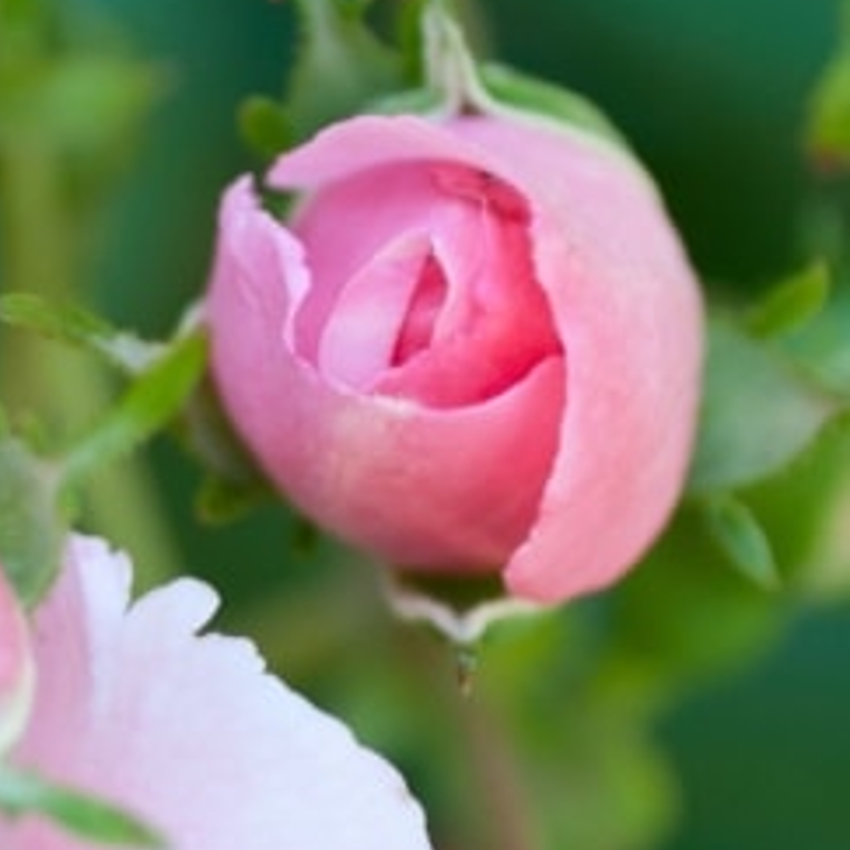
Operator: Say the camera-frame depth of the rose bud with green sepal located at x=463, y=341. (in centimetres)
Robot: 26.6 cm or so.
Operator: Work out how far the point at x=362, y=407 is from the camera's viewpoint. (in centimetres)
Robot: I'd say 26.5 cm.
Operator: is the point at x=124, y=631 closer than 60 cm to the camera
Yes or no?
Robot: yes
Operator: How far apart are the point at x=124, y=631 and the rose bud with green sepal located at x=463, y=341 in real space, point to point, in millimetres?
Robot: That's roughly 21 mm.
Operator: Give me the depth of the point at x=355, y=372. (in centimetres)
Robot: Maybe 26.6 cm.
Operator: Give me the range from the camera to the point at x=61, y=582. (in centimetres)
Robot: Close to 25.4 cm.
